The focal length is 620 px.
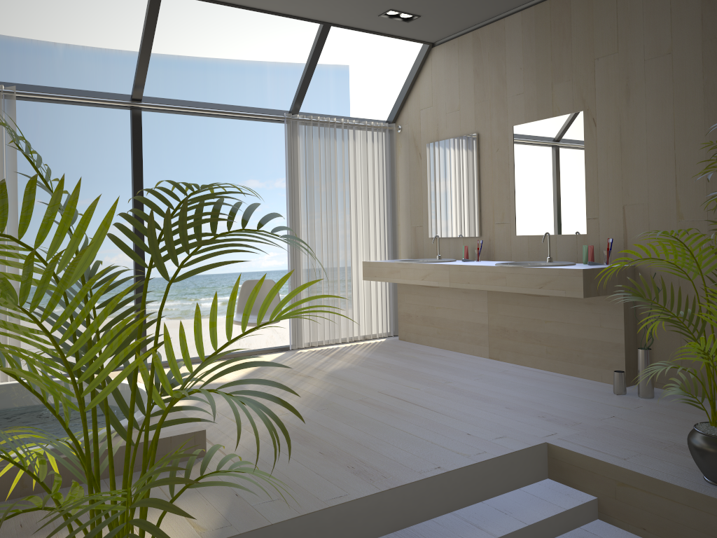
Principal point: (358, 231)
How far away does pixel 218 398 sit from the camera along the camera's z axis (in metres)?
3.93

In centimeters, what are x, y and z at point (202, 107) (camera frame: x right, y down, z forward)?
(-129, -103, 513)

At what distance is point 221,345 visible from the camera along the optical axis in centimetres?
1535

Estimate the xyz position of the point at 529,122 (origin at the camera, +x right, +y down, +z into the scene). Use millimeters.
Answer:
(1313, -834, 4752)

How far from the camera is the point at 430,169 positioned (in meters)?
5.70

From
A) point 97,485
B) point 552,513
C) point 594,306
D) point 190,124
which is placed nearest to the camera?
point 97,485

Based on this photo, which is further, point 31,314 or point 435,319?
point 435,319

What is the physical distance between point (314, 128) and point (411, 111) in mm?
1000

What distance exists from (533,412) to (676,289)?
1219 millimetres

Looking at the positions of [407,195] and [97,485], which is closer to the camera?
[97,485]

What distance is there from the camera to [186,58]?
598 inches

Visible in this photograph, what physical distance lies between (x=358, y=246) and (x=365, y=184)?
1.94 feet

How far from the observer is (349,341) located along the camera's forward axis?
588cm

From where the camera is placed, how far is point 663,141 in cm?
386

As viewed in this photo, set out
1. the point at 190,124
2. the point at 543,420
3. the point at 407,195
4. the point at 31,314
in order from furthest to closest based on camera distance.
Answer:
the point at 190,124 > the point at 407,195 > the point at 543,420 > the point at 31,314

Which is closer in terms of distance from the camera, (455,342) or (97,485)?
(97,485)

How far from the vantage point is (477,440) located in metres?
3.01

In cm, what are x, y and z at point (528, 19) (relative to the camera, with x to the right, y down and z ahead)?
(130, -162, 474)

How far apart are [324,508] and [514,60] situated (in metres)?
3.74

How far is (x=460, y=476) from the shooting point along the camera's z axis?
265 centimetres

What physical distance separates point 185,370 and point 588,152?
3392 mm

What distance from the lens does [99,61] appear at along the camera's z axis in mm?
14352

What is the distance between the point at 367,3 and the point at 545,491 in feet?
11.6
